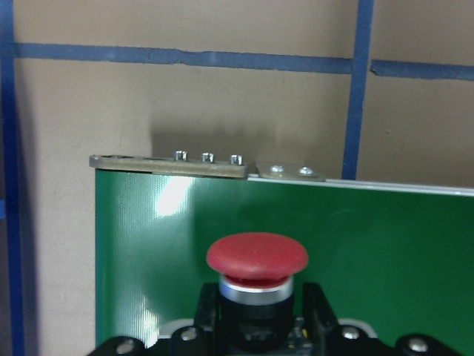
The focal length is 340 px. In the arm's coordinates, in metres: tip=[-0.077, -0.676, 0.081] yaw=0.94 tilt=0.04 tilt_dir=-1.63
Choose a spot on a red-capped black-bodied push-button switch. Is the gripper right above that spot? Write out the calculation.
Red-capped black-bodied push-button switch: pixel (258, 256)
Where the gripper would land: (265, 302)
Gap right in the picture ≈ -0.003 m
Gap up in the picture ≈ 0.028 m
Picture right, in the arm's axes = (cos(yaw), sin(yaw)) = (cos(0.94), sin(0.94)) = (0.590, 0.808)
Picture up, in the arm's axes = (-sin(yaw), cos(yaw)) = (-0.808, 0.590)
Move = gap right · picture right + gap up · picture up = -0.003 · (0.590, 0.808) + 0.028 · (-0.808, 0.590) = (-0.024, 0.014) m
New position = tip + move = (-0.077, -0.676) + (-0.024, 0.014) = (-0.101, -0.662) m
Distance to move = √((-0.024)² + 0.014²) = 0.028 m
Lined up (within 0.02 m)? 0.028 ≥ 0.02, so no
